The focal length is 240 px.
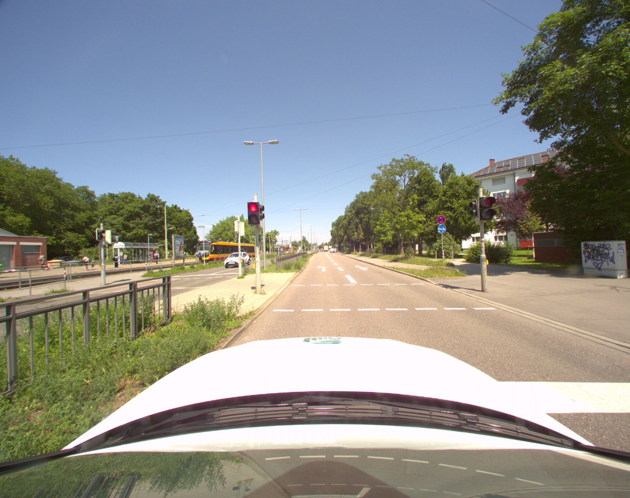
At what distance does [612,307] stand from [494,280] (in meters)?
3.92

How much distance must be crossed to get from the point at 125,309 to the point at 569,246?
1738 centimetres

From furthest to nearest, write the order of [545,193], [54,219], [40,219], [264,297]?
[54,219] > [40,219] > [545,193] > [264,297]

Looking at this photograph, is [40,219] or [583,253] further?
[40,219]

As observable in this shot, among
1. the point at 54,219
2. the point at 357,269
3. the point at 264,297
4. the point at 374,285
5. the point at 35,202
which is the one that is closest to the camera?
the point at 264,297

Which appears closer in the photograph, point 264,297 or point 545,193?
point 264,297

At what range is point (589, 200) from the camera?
35.3 feet

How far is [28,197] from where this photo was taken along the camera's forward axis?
149 ft

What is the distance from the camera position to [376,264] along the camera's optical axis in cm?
2072

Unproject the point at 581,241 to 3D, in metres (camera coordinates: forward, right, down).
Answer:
(11.58, 12.89, -0.28)

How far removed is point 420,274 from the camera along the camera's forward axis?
1175 centimetres

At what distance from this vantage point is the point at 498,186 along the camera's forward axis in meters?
43.9

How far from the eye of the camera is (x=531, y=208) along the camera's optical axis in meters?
13.9

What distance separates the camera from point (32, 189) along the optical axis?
147 ft

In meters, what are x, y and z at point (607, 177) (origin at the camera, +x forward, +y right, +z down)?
(10.05, 12.29, -2.96)

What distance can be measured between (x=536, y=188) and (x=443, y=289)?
873 centimetres

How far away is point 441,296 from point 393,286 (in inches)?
83.5

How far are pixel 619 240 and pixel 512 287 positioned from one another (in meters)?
7.01

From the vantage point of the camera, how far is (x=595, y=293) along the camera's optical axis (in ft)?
21.1

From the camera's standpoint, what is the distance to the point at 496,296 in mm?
6875

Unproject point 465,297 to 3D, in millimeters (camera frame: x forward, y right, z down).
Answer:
(7114, 4417, 1471)

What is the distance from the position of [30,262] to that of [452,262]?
39.1 metres

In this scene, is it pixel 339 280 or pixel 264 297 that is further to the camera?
pixel 339 280
